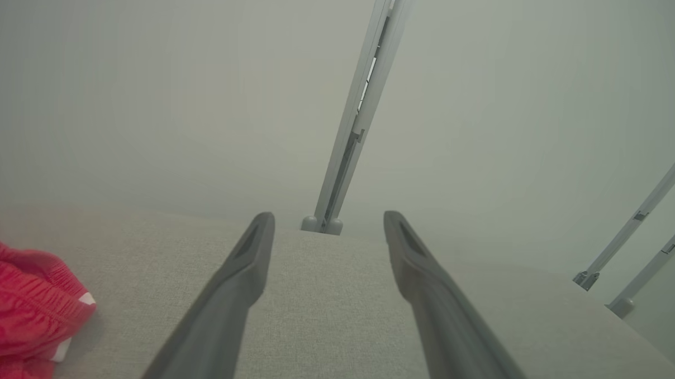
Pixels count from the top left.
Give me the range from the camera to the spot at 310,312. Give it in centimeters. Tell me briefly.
Roughly 29.7 centimetres.
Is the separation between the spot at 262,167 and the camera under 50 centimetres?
no
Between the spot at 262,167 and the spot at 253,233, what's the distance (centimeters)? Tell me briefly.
The distance is about 60.1 centimetres.
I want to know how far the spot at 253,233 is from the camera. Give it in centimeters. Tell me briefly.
I'd estimate 9.4 centimetres.
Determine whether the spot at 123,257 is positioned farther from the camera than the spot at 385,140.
no
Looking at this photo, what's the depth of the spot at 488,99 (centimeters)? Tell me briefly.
That's 67.4 centimetres.
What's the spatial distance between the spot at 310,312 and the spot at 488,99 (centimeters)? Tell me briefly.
Straight line: 65.4 centimetres.
